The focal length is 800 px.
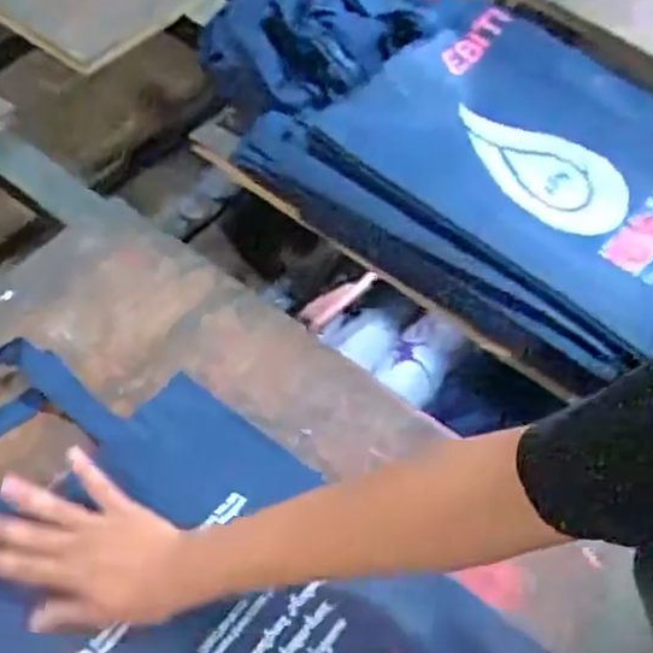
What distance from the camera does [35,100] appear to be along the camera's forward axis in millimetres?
1040

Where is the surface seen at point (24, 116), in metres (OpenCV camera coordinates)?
(-0.382, -0.260, 1.029)

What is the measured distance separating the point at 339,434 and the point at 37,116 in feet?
2.061

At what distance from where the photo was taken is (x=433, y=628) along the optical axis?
59.2 cm

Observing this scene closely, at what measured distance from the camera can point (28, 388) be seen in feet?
2.214

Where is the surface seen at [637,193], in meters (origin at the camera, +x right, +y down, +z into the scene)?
(0.321, -0.132, 0.888)

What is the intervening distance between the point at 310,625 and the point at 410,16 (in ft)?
2.231

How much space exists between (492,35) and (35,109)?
1.843 ft

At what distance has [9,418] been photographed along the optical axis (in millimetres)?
663

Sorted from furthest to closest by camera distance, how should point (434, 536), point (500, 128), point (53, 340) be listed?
point (500, 128)
point (53, 340)
point (434, 536)

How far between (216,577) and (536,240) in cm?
47.1

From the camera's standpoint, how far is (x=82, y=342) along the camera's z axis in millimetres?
730

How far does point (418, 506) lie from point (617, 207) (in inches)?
19.17

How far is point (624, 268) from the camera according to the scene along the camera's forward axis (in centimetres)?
79.7

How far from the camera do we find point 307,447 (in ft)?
2.247

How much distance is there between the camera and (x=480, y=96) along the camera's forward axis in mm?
929

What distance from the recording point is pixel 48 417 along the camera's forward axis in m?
0.673

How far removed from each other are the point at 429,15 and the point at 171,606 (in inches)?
28.71

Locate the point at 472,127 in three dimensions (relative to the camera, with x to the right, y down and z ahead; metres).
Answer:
(0.151, -0.203, 0.895)

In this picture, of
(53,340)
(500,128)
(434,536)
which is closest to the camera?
(434,536)

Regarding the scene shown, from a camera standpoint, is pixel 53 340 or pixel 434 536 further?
pixel 53 340
